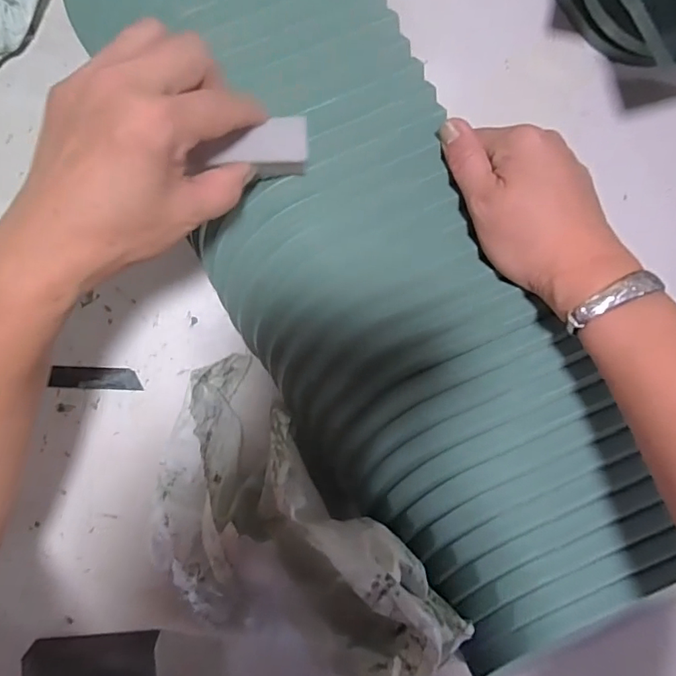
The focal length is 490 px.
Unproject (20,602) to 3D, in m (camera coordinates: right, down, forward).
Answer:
(-0.259, 0.214, 0.386)

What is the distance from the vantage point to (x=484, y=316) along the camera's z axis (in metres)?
0.307

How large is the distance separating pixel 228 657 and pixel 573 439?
32.5cm

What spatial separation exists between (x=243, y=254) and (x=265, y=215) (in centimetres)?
2.8

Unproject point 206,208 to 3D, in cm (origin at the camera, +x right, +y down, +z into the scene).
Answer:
(-6.4, -6.2, 22.7)

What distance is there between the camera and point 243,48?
0.285 meters

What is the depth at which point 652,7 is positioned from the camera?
35.4 cm

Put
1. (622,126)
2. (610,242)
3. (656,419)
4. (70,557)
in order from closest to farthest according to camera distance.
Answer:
(656,419)
(610,242)
(70,557)
(622,126)

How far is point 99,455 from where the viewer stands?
0.388m

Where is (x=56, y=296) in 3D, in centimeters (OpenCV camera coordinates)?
(-12.3, -1.8, 20.3)

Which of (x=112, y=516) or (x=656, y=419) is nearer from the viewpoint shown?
(x=656, y=419)

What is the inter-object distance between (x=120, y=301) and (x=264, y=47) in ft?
0.725

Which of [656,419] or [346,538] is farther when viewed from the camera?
[346,538]

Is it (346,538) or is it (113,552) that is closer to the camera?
(346,538)

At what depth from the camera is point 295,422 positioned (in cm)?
33.4

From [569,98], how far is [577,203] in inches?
8.20

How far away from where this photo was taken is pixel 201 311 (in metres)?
0.397

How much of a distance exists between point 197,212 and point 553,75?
1.175ft

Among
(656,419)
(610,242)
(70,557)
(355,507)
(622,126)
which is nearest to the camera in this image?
(656,419)

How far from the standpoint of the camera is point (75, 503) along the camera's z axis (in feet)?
1.268

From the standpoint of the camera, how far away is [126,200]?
19.5cm

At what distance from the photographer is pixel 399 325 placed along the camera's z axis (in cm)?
30.0

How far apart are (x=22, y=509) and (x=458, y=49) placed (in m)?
0.522
